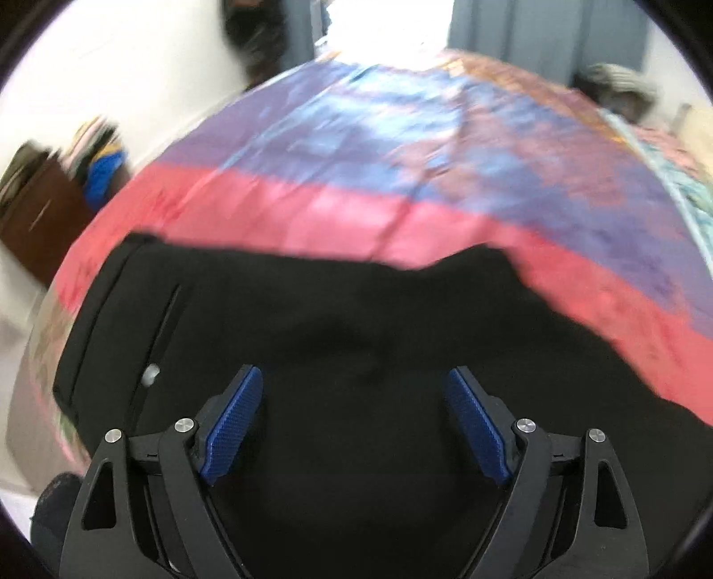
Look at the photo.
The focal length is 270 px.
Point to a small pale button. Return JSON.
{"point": [151, 373]}
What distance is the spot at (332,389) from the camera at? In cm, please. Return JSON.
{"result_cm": 12.6}
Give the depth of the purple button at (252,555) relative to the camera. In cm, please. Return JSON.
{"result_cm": null}
